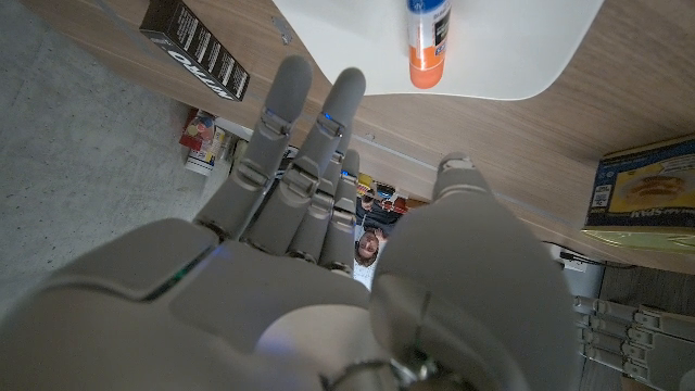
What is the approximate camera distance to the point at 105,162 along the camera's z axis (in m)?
0.693

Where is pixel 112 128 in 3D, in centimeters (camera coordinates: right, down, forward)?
(-65.3, -19.0, 68.3)

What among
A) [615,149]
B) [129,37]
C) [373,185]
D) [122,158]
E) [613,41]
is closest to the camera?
[613,41]

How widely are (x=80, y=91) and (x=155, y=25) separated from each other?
525mm

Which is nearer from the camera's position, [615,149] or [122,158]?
[615,149]

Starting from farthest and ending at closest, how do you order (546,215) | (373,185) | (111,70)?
(373,185) > (111,70) > (546,215)

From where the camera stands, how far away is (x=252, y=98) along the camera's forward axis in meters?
0.470

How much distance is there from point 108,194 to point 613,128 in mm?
1099

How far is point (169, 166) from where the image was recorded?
0.996m

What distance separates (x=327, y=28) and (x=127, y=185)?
92.6cm

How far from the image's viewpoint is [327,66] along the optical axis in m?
0.247

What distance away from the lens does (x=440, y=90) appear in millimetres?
228

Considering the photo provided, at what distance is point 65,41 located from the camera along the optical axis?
508mm

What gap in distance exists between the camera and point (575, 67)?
0.601 feet

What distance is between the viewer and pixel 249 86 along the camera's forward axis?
1.381 feet

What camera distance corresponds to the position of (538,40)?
15.4 centimetres

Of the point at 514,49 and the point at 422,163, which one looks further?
the point at 422,163

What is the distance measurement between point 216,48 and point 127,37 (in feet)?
0.737

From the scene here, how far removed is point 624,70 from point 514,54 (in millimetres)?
81

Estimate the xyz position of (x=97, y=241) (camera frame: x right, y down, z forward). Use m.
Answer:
(-0.768, 0.117, 0.753)

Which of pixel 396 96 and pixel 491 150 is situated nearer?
pixel 396 96

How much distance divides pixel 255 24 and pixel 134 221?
3.127 ft

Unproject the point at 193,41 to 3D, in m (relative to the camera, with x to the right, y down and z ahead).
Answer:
(-0.177, -0.175, 0.286)
